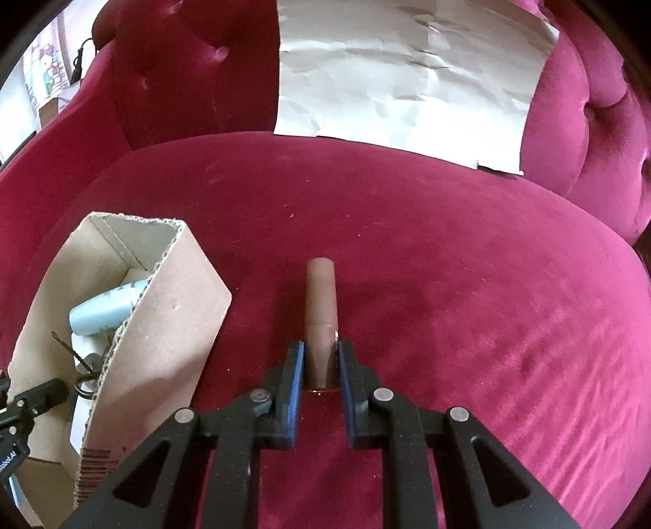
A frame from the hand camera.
Can you tell me whether the cardboard box seen at 154,360 or the crimson velvet sofa seat is closer to the camera?
A) the cardboard box
B) the crimson velvet sofa seat
A
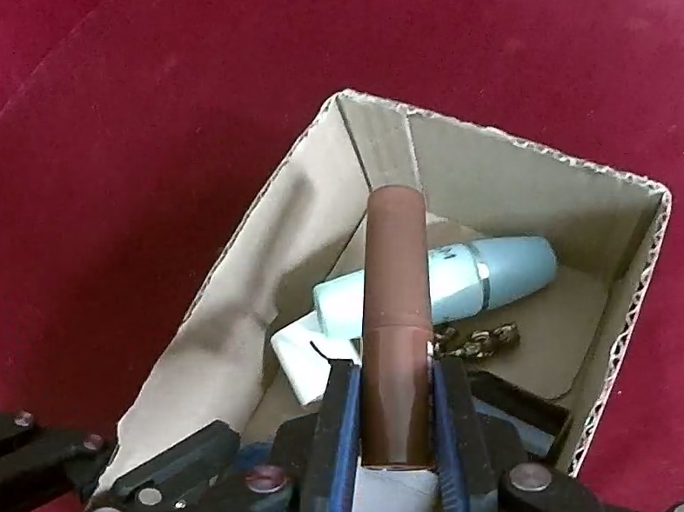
Can you tell me whether the brown tube or the white charger block seen at 394,502 is closer to the camera?
A) the white charger block
B) the brown tube
B
